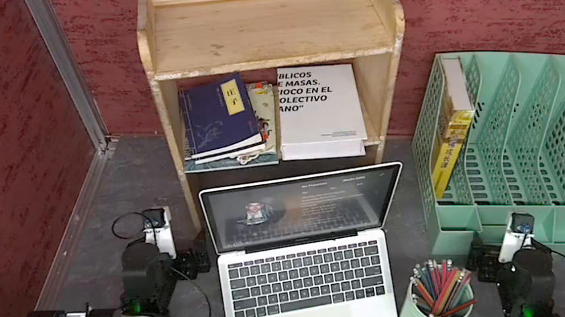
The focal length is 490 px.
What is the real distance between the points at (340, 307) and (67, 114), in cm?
76.4
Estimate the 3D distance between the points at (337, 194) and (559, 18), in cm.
65.0
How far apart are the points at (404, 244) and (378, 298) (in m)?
0.19
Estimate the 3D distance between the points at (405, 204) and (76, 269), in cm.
72.3
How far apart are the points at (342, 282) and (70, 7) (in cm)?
77.5
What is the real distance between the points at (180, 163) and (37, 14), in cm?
44.9
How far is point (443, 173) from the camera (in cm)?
104.0
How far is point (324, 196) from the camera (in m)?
0.76
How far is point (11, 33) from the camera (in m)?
0.91
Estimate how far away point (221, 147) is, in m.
0.88
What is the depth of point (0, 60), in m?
0.87
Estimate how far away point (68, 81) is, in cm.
109.9
